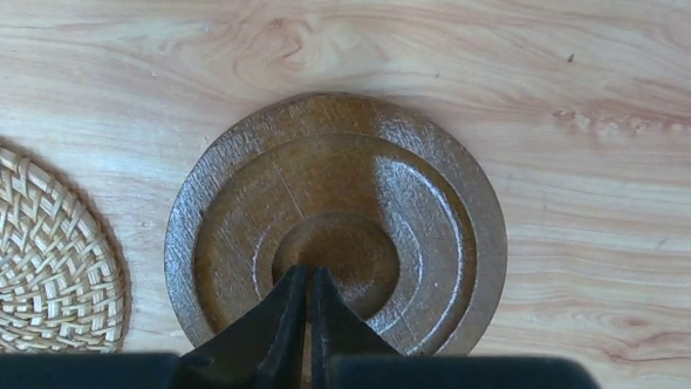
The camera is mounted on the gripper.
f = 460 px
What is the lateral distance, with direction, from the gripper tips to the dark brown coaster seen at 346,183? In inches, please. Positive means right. 0.5
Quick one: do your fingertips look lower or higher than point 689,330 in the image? higher
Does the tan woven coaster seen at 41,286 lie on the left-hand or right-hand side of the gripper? left
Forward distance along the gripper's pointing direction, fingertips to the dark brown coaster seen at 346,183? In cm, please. 1.7
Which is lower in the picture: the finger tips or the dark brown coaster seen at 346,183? the finger tips
